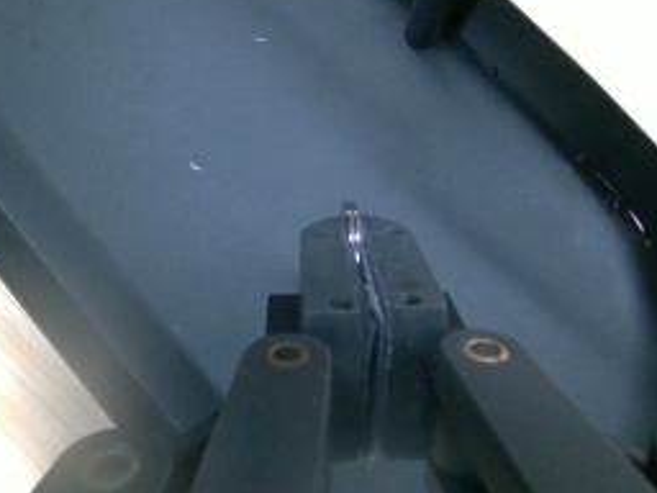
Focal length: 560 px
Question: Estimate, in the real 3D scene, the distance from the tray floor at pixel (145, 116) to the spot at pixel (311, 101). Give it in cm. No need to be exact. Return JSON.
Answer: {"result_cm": 6}

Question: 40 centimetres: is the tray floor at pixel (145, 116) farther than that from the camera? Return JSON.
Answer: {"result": false}

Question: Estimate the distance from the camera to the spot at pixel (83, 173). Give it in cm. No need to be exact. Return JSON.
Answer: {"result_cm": 18}

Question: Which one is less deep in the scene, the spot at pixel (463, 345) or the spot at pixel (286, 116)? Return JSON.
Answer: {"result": "spot at pixel (463, 345)"}

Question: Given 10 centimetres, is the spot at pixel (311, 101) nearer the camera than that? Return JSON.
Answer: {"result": false}

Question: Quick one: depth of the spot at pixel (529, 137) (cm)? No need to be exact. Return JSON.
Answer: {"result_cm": 18}

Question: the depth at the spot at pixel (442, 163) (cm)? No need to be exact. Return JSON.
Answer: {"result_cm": 18}

